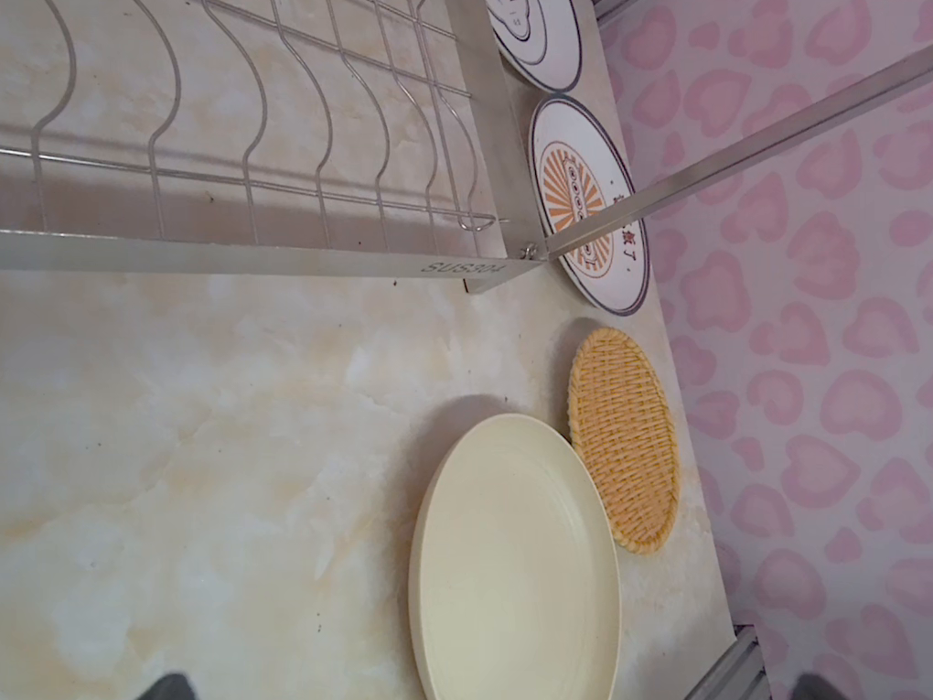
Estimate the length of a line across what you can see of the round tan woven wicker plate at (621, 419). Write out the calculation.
Physical size ≈ 18.0 cm
Edges: (590, 334), (661, 545)
Apparent size = √((661 − 590)² + (545 − 334)²) = 223 px
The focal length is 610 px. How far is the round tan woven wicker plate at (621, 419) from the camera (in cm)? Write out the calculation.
Distance from the camera = focal length × physical size / apparent size = 610 × 18.0 / 223 = 49.2 cm
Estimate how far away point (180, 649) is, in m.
0.240
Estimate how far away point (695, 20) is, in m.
0.733
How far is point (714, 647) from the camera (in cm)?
59.8
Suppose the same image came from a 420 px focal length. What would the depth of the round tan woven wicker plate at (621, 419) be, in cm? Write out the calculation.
Distance from the camera = focal length × physical size / apparent size = 420 × 18.0 / 223 = 33.9 cm
